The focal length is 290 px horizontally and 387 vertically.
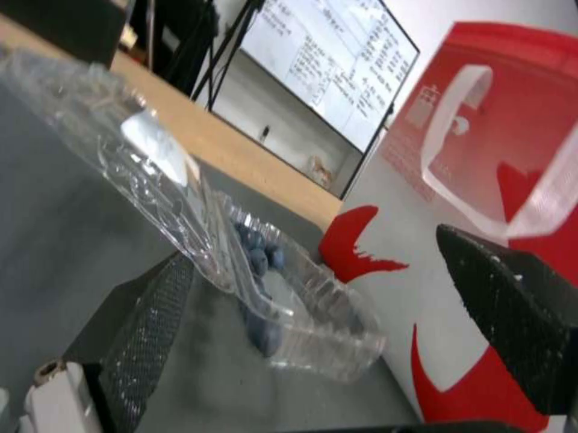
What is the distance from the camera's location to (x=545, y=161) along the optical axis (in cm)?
24.3

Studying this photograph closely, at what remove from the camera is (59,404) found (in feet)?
0.20

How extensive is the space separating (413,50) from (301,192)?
2752mm

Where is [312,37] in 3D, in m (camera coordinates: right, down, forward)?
(0.196, -1.136, 2.439)

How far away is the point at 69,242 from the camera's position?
18.8 cm

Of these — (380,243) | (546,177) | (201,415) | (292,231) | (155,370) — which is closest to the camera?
(155,370)

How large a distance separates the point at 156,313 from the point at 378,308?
29.9cm

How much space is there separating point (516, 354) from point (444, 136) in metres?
0.25

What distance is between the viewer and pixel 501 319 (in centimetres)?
8.4

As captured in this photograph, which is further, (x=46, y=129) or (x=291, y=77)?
(x=291, y=77)

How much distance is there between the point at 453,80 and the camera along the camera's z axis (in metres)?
0.30

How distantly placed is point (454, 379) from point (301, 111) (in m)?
2.90

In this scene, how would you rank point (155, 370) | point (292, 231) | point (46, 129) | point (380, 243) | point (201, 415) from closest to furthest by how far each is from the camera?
point (155, 370)
point (201, 415)
point (46, 129)
point (380, 243)
point (292, 231)

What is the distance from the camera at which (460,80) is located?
0.30 m

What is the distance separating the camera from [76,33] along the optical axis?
14.66 inches

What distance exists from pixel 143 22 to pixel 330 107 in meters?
1.64

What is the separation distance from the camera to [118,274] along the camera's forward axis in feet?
0.64

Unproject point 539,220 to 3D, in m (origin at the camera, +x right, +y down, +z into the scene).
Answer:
(0.183, 0.001, 0.212)

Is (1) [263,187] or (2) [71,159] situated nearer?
(2) [71,159]

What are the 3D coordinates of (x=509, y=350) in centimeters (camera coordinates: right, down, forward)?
(6.1, 2.7, 8.1)

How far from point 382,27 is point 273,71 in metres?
1.05

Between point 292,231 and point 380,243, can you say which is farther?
point 292,231

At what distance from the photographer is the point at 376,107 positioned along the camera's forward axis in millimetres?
2962
